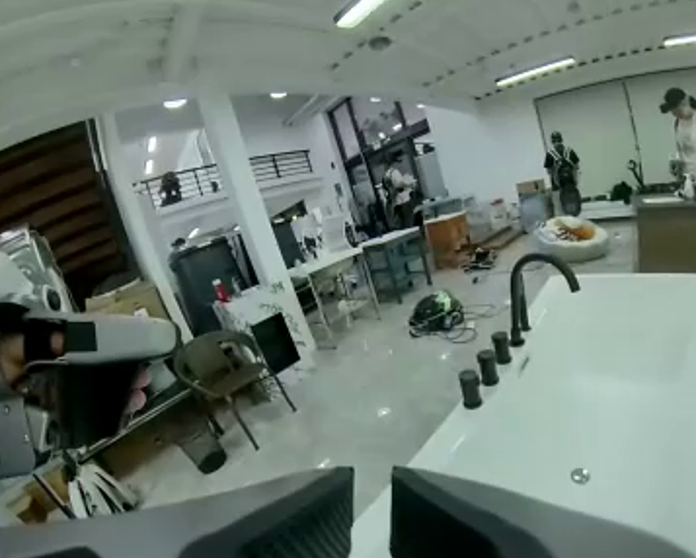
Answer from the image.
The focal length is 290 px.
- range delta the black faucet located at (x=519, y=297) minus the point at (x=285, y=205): -776 cm
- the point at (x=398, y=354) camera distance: 220 cm
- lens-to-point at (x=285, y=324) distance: 222 cm
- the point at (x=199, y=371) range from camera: 177 cm
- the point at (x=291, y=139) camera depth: 820 cm
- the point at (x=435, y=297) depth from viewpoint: 248 cm
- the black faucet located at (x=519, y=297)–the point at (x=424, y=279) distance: 334 cm
